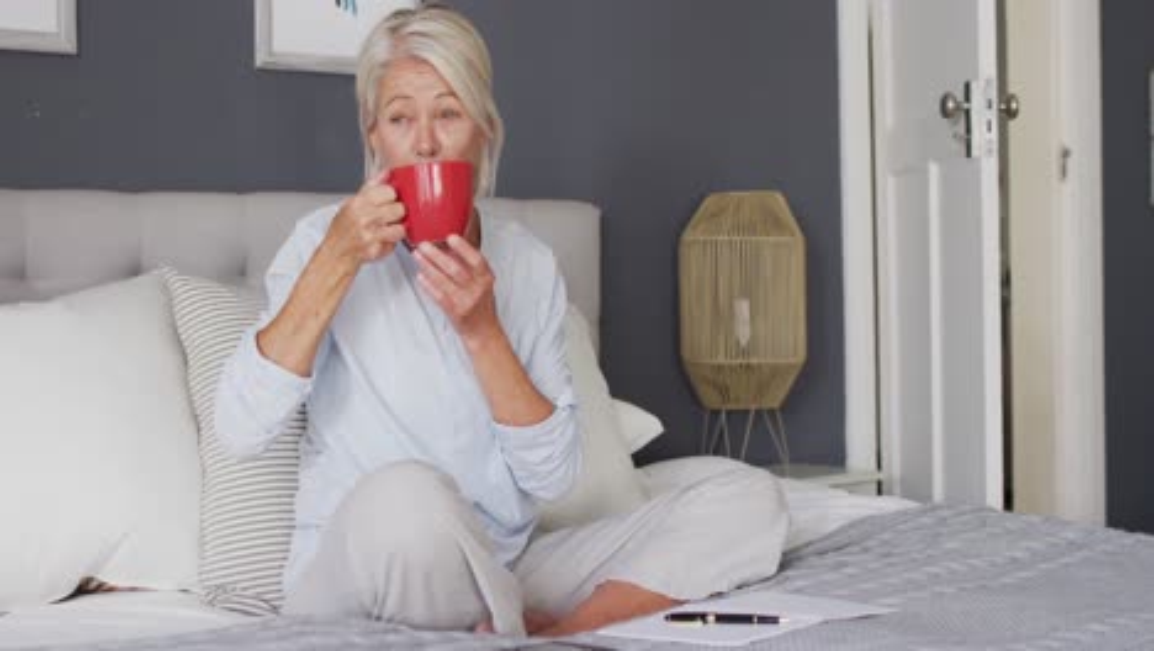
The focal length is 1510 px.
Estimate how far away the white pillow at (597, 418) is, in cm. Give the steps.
Edge pixels: (574, 305), (544, 531)
Physical size ~ 37.7 cm
Apparent size = sqrt((574 - 544)**2 + (531 - 305)**2) = 228 px
Depth = focal length * physical size / apparent size = 1510 * 37.7 / 228 = 249.7 cm
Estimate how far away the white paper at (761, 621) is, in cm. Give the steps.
Edge pixels: (597, 634), (889, 608)
Physical size ~ 32.9 cm
Apparent size = sqrt((889 - 597)**2 + (634 - 608)**2) = 293 px
Depth = focal length * physical size / apparent size = 1510 * 32.9 / 293 = 169.6 cm
